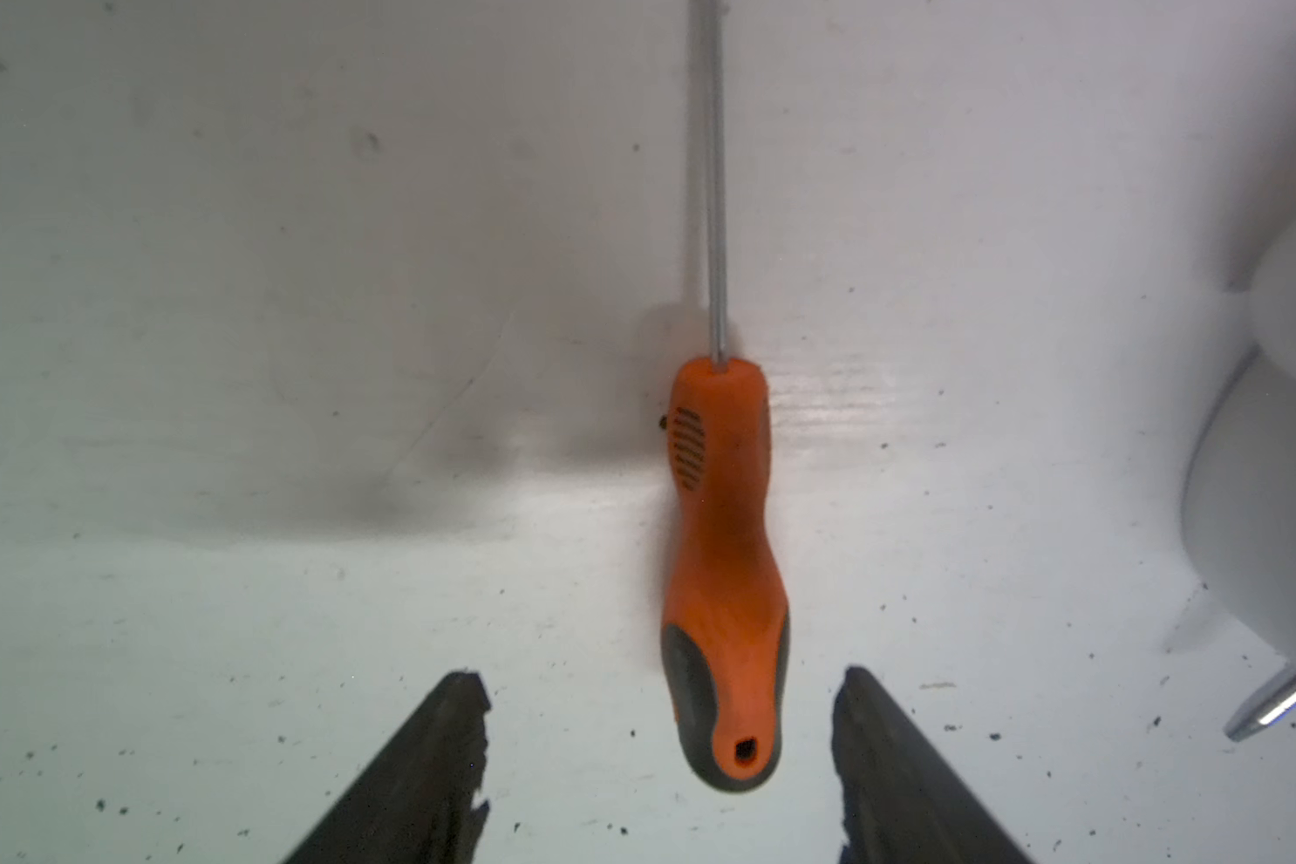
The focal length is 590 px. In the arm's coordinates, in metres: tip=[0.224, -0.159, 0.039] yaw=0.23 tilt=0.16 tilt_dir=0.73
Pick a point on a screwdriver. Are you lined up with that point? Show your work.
Screwdriver: at (726, 599)
Where the gripper would land: (641, 558)
Offset right in the image ≈ 0.013 m
Offset up in the image ≈ 0.006 m (measured parallel to the ground, though from here the point appears below the landing spot)
Image right, in the arm's axes = (cos(yaw), sin(yaw)) = (cos(0.23), sin(0.23)) = (0.974, 0.228)
Image up, in the arm's axes = (-sin(yaw), cos(yaw)) = (-0.228, 0.974)
Move = offset right × image right + offset up × image up = 0.013 × (0.974, 0.228) + 0.006 × (-0.228, 0.974) = (0.011, 0.009) m
Goal = tip + move = (0.224, -0.159) + (0.011, 0.009) = (0.235, -0.150) m
Length of the move = √(0.011² + 0.009²) = 0.014 m
Lined up (within 0.02 m)? 0.014 < 0.02, so yes
